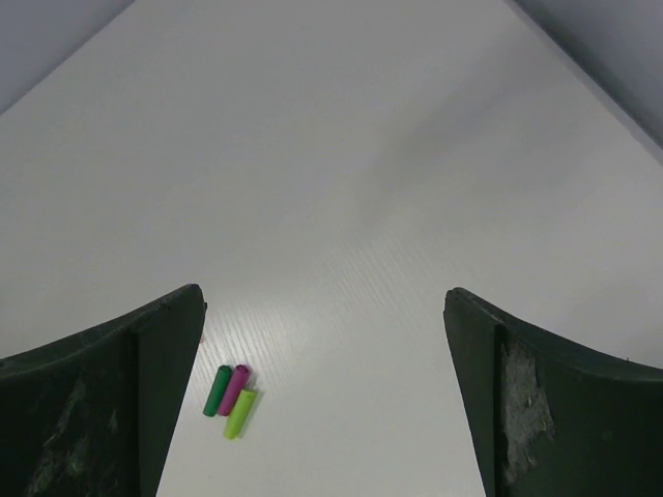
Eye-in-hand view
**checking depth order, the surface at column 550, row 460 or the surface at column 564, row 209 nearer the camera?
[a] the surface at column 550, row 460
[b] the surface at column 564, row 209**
a

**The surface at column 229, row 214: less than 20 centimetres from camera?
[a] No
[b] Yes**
a

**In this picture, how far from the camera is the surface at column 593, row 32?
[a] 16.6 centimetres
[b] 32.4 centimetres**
b

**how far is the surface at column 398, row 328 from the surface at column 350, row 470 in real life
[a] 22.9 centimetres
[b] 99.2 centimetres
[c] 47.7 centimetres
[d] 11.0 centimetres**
d

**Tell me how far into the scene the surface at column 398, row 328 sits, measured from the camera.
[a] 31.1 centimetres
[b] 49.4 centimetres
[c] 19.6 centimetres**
a

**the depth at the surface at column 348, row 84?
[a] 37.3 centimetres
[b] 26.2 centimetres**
a

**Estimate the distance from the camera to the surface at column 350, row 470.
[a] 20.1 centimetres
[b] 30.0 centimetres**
b

